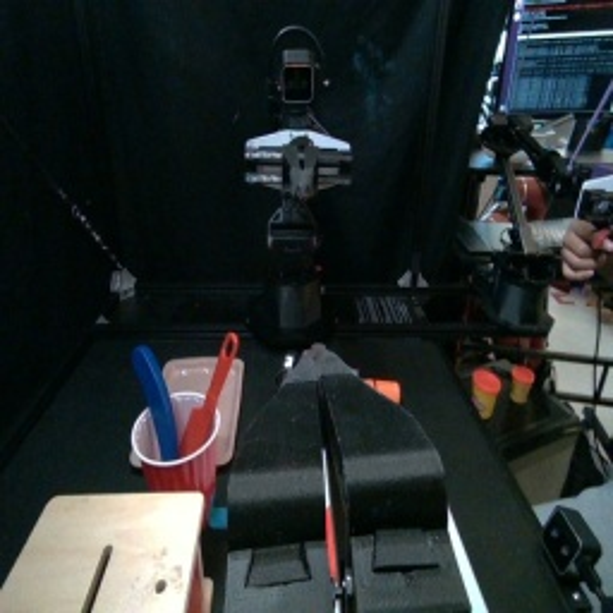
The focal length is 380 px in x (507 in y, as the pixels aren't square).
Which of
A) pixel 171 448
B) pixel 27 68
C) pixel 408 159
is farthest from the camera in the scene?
pixel 408 159

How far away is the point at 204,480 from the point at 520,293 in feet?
2.22

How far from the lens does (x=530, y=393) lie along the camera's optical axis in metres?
0.87

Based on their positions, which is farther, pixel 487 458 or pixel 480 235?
pixel 480 235

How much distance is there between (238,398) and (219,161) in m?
0.45

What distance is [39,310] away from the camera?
2.059 feet

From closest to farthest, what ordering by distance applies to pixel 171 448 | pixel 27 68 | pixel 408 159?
pixel 171 448
pixel 27 68
pixel 408 159

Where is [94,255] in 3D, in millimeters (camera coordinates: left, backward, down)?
(458, -801, -88)

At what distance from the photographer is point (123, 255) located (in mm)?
909

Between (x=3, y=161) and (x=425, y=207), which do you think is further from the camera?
(x=425, y=207)

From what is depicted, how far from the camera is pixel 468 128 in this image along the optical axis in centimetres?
80.1

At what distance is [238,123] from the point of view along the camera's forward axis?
0.83 meters

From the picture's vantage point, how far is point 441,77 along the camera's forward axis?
2.583 feet

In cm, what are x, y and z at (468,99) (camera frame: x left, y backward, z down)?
(-34.0, -79.0, -33.5)

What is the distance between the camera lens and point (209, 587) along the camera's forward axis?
0.39 meters

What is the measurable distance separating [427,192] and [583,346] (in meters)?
1.63

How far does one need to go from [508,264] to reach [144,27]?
0.85 meters

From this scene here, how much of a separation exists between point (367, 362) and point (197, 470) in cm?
37.8

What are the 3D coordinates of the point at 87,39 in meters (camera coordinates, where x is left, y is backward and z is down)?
(0.448, -0.755, -0.412)

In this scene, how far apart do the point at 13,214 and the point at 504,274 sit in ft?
2.96

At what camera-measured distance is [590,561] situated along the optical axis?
399 millimetres

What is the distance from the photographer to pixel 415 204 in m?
0.87

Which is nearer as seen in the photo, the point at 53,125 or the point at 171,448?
the point at 171,448
